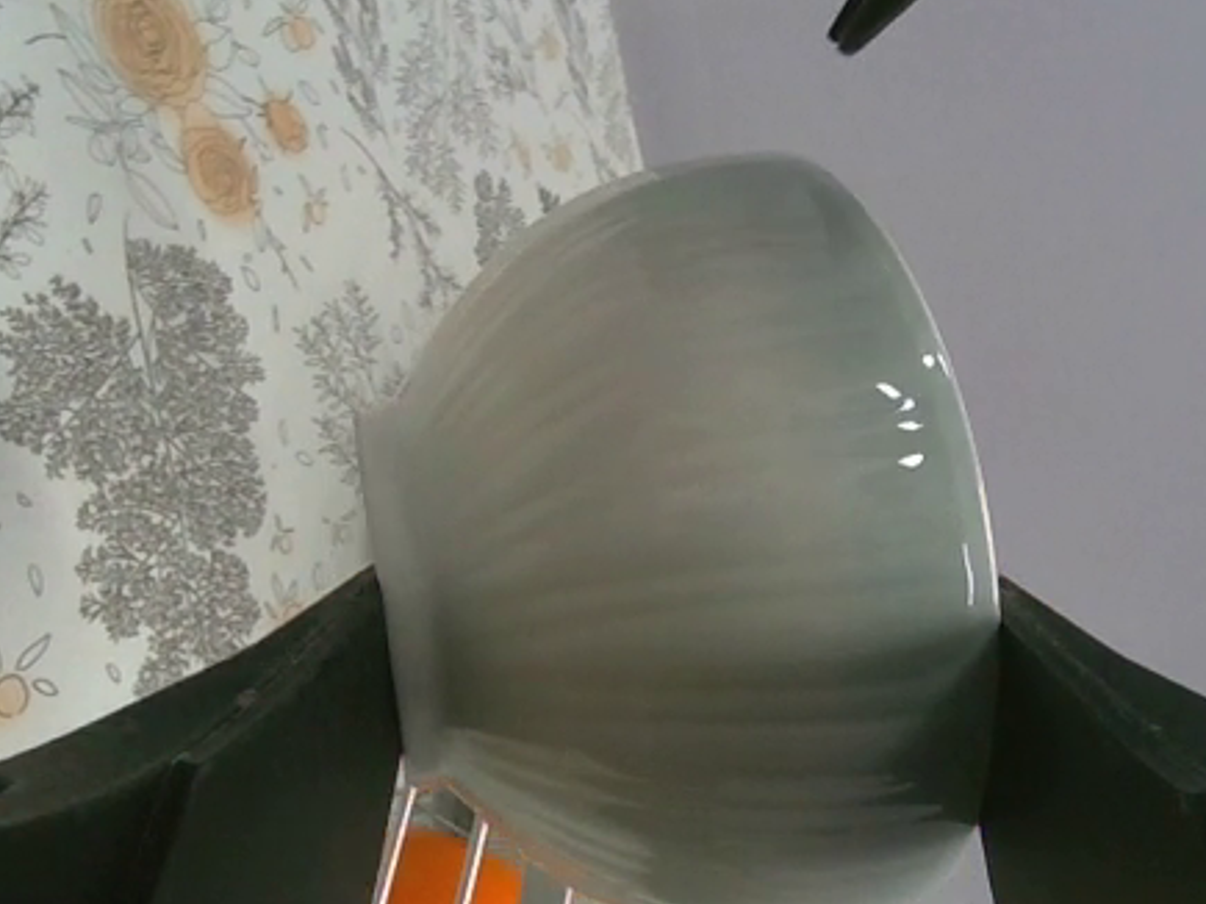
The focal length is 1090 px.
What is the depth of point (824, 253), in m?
0.130
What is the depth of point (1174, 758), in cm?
8.2
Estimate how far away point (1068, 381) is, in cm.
64.6
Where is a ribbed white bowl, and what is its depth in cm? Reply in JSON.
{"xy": [683, 547], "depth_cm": 11.4}
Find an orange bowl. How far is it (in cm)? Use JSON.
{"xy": [425, 888], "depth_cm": 30.7}
